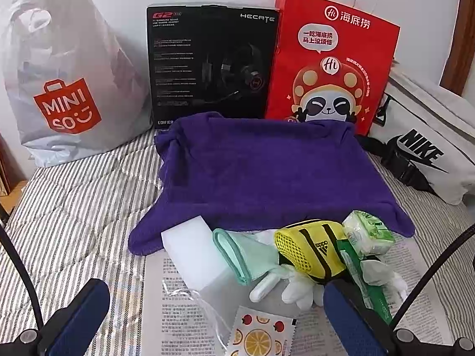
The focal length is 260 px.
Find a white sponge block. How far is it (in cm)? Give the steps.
Pixel: (194, 256)
Opposite edges: (174, 265), (214, 245)
Apparent size = √((214 - 174)² + (265 - 245)²) = 45 px
True size ≈ 4.5 cm
Distance = focal length · true size / apparent size = 260 · 4.5 / 45 = 26.0 cm
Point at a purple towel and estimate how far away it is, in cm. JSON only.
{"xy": [272, 173], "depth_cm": 38.2}
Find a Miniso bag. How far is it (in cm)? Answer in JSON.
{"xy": [67, 85], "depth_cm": 27.1}
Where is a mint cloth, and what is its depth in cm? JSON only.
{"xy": [242, 254], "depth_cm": 23.9}
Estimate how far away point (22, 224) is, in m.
0.30
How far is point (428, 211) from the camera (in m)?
0.35
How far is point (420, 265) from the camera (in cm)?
27.1
